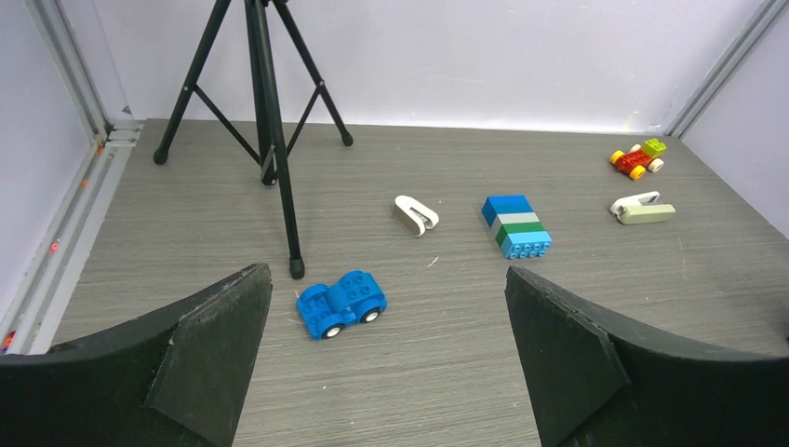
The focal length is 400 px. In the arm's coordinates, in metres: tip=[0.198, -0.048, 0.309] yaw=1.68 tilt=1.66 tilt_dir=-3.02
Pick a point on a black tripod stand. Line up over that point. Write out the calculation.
Black tripod stand: pixel (256, 28)
Spot straight below the gripper: below the image
Gap right in the image ≈ -0.132 m
Gap up in the image ≈ 0.343 m
Image right, in the arm's axes = (cos(yaw), sin(yaw)) = (cos(1.68), sin(1.68)) = (-0.109, 0.994)
Image up, in the arm's axes = (-sin(yaw), cos(yaw)) = (-0.994, -0.109)
Move = gap right × image right + gap up × image up = -0.132 × (-0.109, 0.994) + 0.343 × (-0.994, -0.109) = (-0.327, -0.169) m
New position = tip + move = (0.198, -0.048) + (-0.327, -0.169) = (-0.129, -0.217) m
Distance to move = √((-0.327)² + (-0.169)²) = 0.368 m
Lined up before the move (within 0.02 m)? 0.368 ≥ 0.02, so no
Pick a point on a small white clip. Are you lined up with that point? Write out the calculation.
Small white clip: pixel (418, 218)
Spot straight below the gripper: below the image
Gap right in the image ≈ 0.080 m
Gap up in the image ≈ 0.314 m
Image right, in the arm's axes = (cos(yaw), sin(yaw)) = (cos(1.68), sin(1.68)) = (-0.109, 0.994)
Image up, in the arm's axes = (-sin(yaw), cos(yaw)) = (-0.994, -0.109)
Move = gap right × image right + gap up × image up = 0.080 × (-0.109, 0.994) + 0.314 × (-0.994, -0.109) = (-0.321, 0.045) m
New position = tip + move = (0.198, -0.048) + (-0.321, 0.045) = (-0.123, -0.003) m
Distance to move = √((-0.321)² + 0.045²) = 0.324 m
Lined up (within 0.02 m)? 0.324 ≥ 0.02, so no
